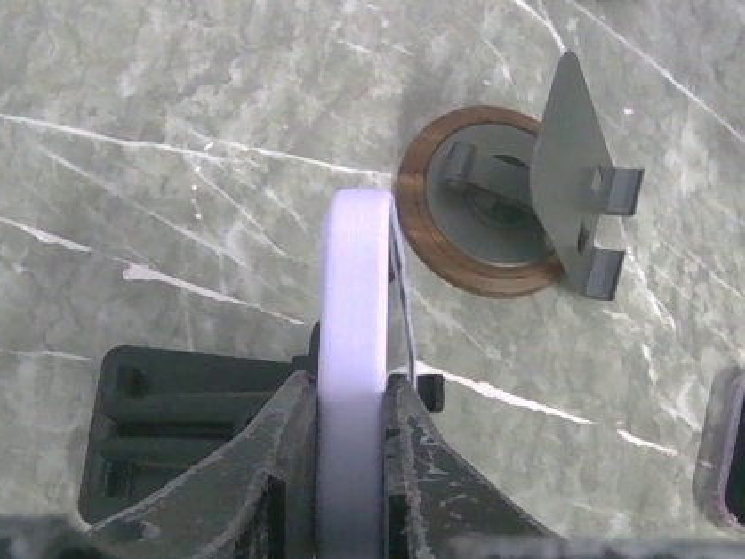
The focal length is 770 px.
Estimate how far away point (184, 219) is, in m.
0.33
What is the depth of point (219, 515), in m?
0.08
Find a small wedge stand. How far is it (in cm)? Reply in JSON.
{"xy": [512, 182], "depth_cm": 33.9}
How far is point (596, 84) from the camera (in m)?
0.39
